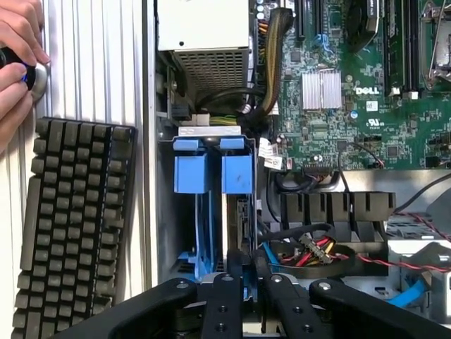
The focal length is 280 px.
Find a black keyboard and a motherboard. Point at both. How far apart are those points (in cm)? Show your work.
Black keyboard: pixel (80, 188), depth ≈ 33.2 cm
Motherboard: pixel (365, 70), depth ≈ 32.5 cm
Gap in the image plane ≈ 36.8 cm
Depth gap = 33.2 - 32.5 = 0.7 cm
Distance = √(gap in the image plane² + depth gap²) = √(36.8² + 0.7²) = 36.8 cm
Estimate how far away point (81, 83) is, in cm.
37.0
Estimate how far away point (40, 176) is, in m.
0.341
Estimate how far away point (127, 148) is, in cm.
34.0
